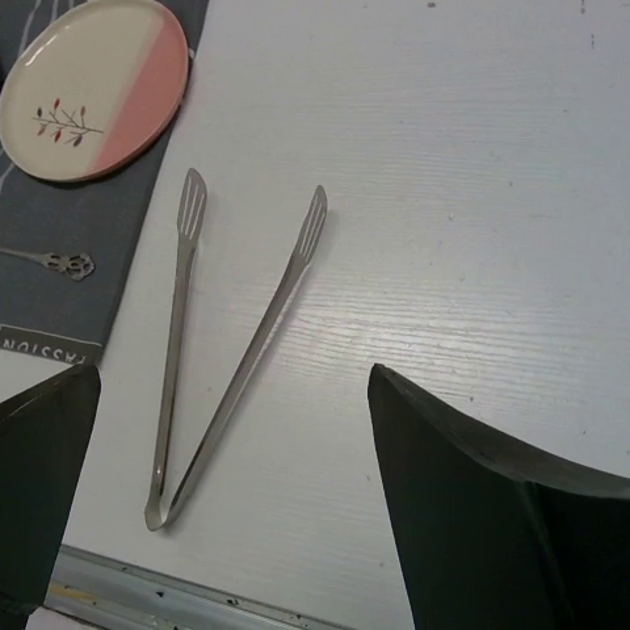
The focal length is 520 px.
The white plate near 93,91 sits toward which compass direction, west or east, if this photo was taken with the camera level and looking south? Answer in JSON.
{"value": "east"}
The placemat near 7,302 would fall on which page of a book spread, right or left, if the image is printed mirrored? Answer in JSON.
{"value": "right"}
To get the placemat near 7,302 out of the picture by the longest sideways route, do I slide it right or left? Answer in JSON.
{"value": "right"}
